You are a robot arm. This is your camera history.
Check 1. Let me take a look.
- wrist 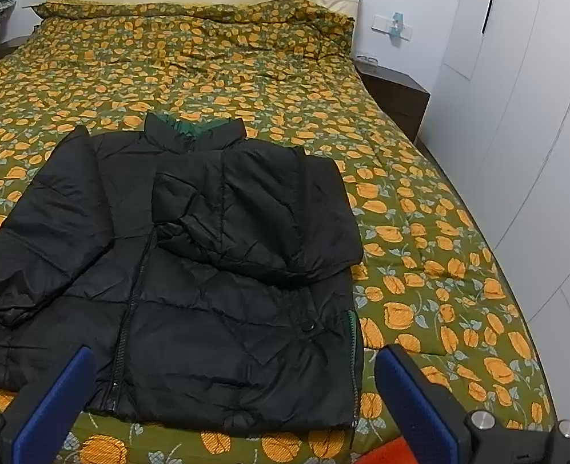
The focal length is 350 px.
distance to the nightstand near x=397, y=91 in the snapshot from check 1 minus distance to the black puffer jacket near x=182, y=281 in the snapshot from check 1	127 centimetres
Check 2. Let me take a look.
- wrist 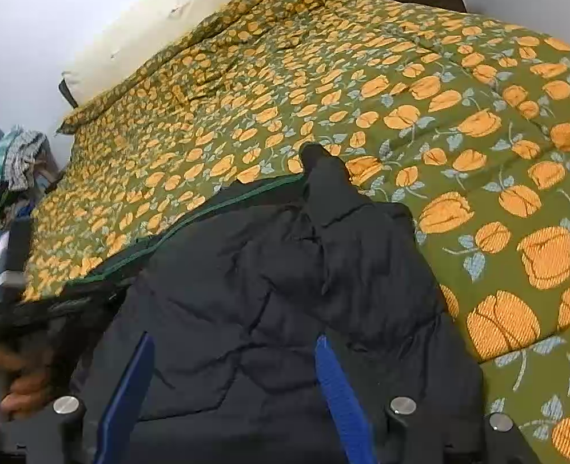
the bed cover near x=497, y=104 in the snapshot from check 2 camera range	30 centimetres
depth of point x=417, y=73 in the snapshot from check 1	194 centimetres
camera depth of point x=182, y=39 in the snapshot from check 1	135 centimetres
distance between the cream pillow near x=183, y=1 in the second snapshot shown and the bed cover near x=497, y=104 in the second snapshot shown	161 centimetres
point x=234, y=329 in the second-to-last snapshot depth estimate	36 centimetres
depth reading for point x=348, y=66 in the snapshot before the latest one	151 centimetres
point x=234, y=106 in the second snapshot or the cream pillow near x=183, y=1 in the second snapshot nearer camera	Point x=234, y=106 in the second snapshot
